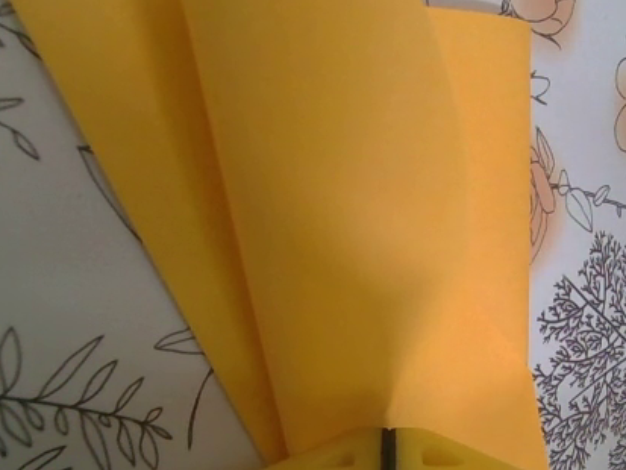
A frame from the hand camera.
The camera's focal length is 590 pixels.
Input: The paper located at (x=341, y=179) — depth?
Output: 7.4 cm.
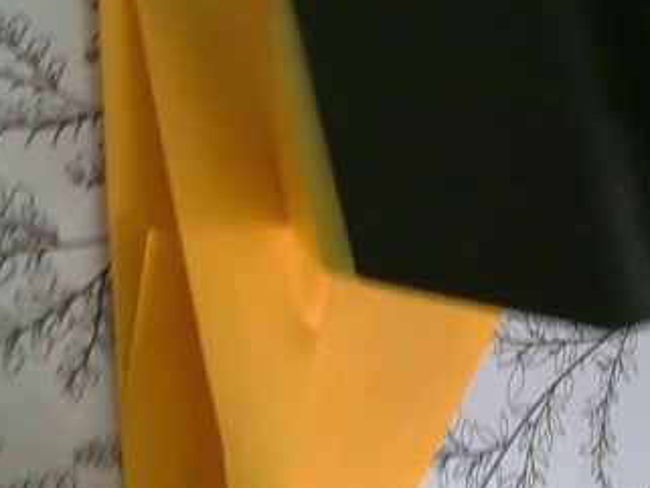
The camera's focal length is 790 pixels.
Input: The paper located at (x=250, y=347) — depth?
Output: 12.3 cm.
